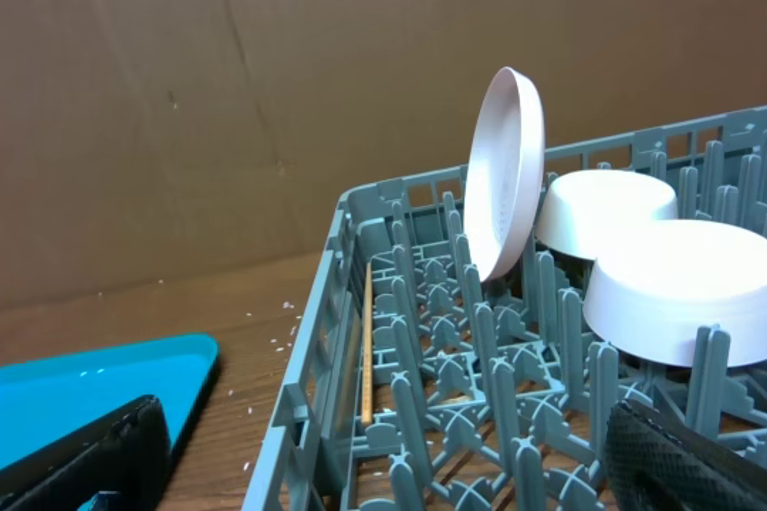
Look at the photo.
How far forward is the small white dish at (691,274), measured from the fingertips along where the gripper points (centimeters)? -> ~16.3 cm
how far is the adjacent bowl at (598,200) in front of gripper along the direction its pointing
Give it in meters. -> ~0.283 m
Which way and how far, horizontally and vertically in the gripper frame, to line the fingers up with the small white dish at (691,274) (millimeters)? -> right by 174 mm / down by 49 mm
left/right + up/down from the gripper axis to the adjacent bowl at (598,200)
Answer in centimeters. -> right by 16.9 cm / down by 4.3 cm
